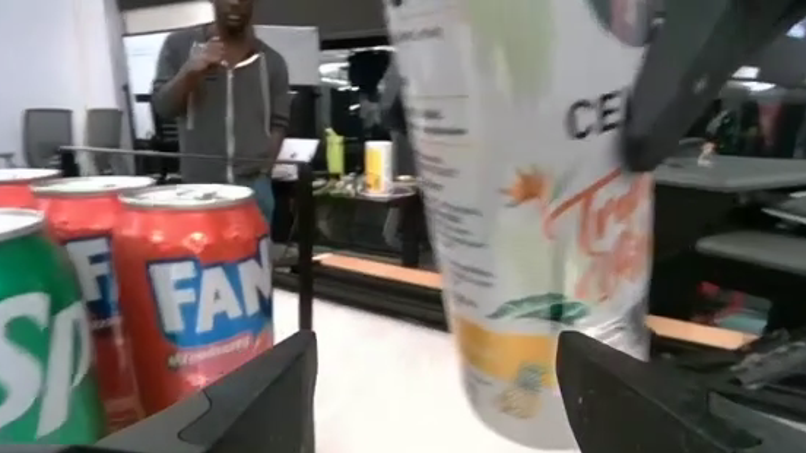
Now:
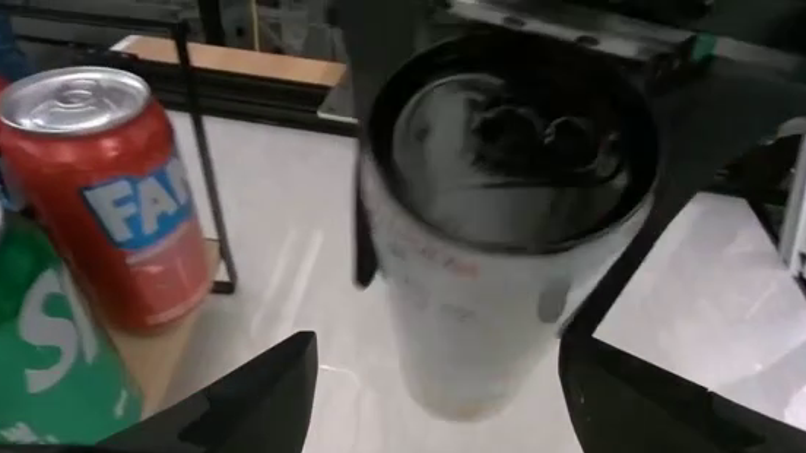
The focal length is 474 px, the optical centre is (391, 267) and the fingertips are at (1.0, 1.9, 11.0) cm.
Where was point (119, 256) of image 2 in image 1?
[165, 353]
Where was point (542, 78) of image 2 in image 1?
out of view
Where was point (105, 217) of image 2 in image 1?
[162, 298]
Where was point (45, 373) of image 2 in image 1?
out of view
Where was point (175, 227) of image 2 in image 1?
[232, 337]
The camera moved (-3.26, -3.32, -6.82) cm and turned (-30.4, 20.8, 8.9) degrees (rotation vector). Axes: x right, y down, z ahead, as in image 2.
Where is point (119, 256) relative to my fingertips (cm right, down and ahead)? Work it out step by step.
Match in image 1: (165, 353)
Lens distortion: small
Corrected for the turn = (165, 353) rotated by (30.4, -20.8, -8.9) degrees = (-118, 143)
Shift in x = -118 - 119 = -237 px
Pixels from centre = -118 - 391 = -509 px
Depth = (focal length × move right - pixels from centre × move ahead) / shift = (474 × (-3.26) - (-509) × (-6.82)) / (-237) = (-1545.24 - 3471.38) / (-237) = -5016.62 / (-237) = 21.2 cm
Right of the camera = (x - centre x) × depth / focal length = (119 - 391) × 21.2 / 474 = -12.2 cm
Down from the camera = (y - centre y) × depth / focal length = (256 - 267) × 21.2 / 474 = -0.5 cm
From the fingertips = (right, down, depth) - fingertips = (-12.2, -0.5, 21.2) - (1.0, 1.9, 11.0) = (-13.2, -2.4, 10.2) cm
Between the fingers? no
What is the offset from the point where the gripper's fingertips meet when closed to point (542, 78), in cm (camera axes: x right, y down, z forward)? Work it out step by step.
Match in image 1: out of view, so can't triangulate
Depth ≈ 10.3 cm
Right of the camera = (x - centre x) × depth / focal length = (542 - 391) × 10.3 / 474 = 3.3 cm
Down from the camera = (y - centre y) × depth / focal length = (78 - 267) × 10.3 / 474 = -4.1 cm
From the fingertips = (right, down, depth) - fingertips = (3.3, -4.1, 10.3) - (1.0, 1.9, 11.0) = (2.3, -6.0, -0.7) cm
Between the fingers? no
